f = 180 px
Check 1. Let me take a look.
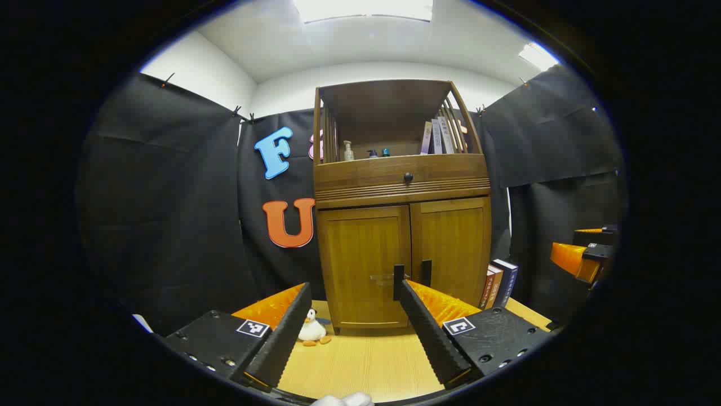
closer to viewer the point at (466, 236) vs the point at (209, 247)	the point at (466, 236)
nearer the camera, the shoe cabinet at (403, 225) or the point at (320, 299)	the shoe cabinet at (403, 225)
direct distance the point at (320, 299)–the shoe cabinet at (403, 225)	30.6 inches
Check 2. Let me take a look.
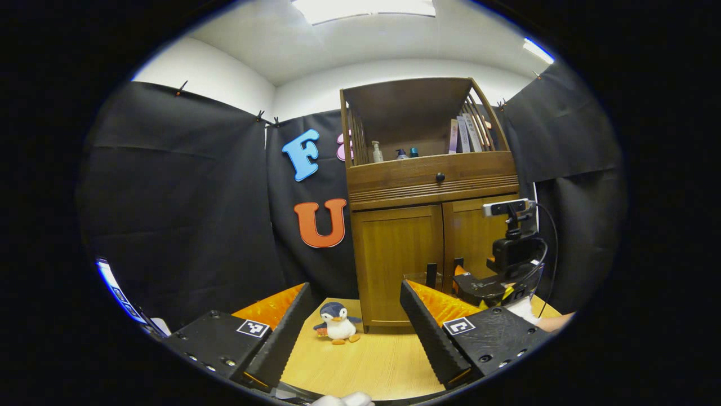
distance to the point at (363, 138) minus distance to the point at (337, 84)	-19.3 inches
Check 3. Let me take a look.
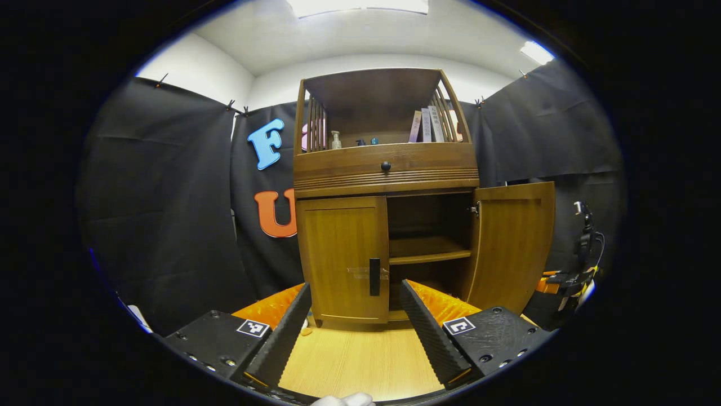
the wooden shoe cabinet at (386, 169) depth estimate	18.0 inches
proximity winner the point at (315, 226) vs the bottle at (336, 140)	the point at (315, 226)
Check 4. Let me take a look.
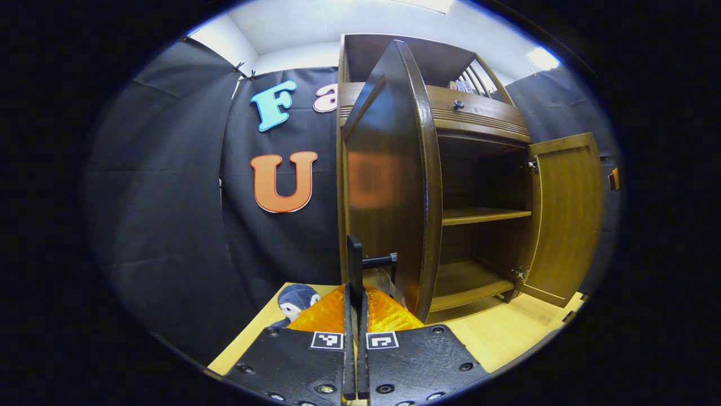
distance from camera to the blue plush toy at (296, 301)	11.9 inches
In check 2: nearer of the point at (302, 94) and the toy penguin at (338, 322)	the toy penguin at (338, 322)
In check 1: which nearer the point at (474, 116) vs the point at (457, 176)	the point at (457, 176)
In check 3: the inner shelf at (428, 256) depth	18.5 inches
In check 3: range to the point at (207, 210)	26.7 inches
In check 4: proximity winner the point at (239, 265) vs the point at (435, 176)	the point at (435, 176)
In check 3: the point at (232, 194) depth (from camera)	34.7 inches
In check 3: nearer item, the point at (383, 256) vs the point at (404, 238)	the point at (383, 256)
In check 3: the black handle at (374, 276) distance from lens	18.9 inches
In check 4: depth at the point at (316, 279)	29.2 inches
